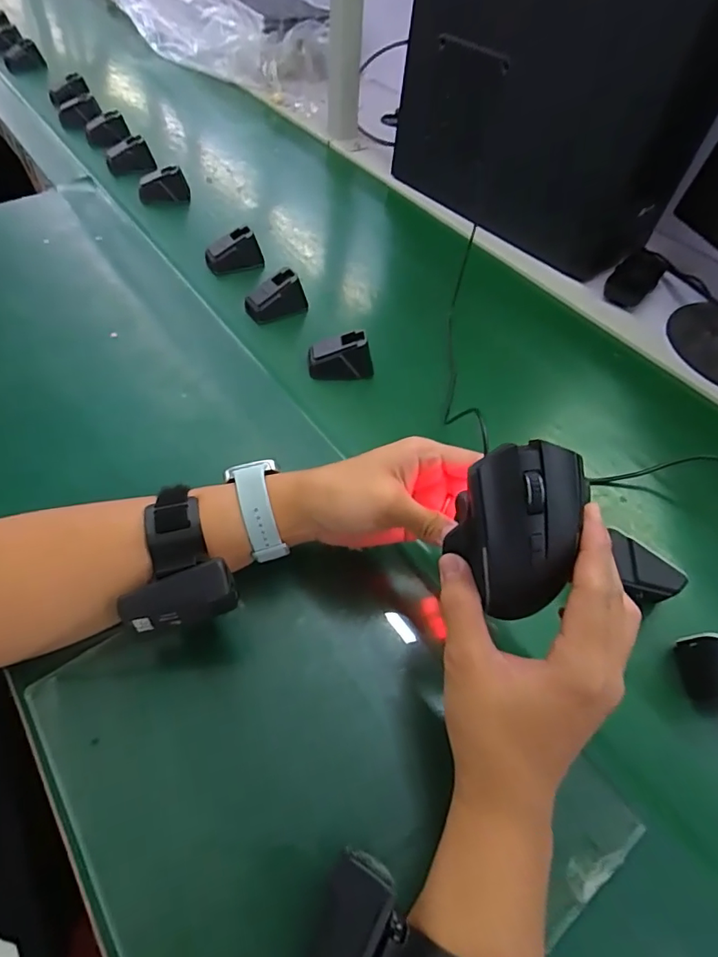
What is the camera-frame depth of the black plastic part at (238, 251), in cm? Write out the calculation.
Edge pixels: (205, 260), (259, 245)
True span across the view ≈ 7.1 cm
Apparent span = √((259 - 205)² + (260 - 245)²) = 56 px
Focal length ≈ 510 px
Distance = focal length · true span / apparent span = 510 · 7.1 / 56 = 64.7 cm
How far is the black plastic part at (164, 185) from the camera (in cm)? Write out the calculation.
Edge pixels: (138, 188), (189, 188)
True span across the view ≈ 7.4 cm
Apparent span = 189 - 138 = 51 px
Distance = focal length · true span / apparent span = 510 · 7.4 / 51 = 74.0 cm
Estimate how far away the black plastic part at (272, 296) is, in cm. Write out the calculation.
Edge pixels: (245, 309), (303, 289)
True span across the view ≈ 7.1 cm
Apparent span = √((303 - 245)² + (309 - 289)²) = 61 px
Distance = focal length · true span / apparent span = 510 · 7.1 / 61 = 59.4 cm
